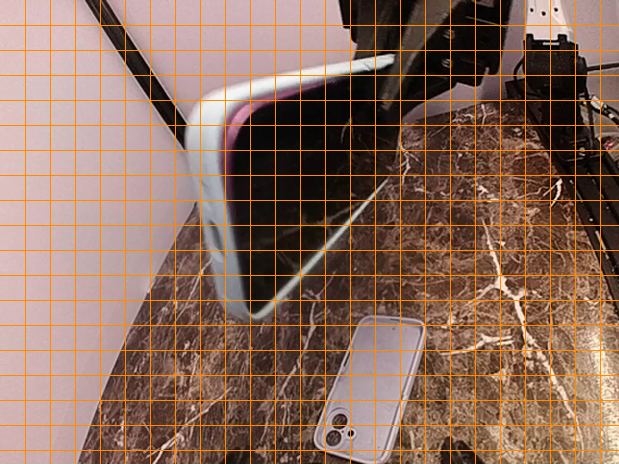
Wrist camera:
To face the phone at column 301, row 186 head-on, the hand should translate 0.6 in to the left and 2.4 in up.
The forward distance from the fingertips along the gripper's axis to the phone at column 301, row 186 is 2.2 in.
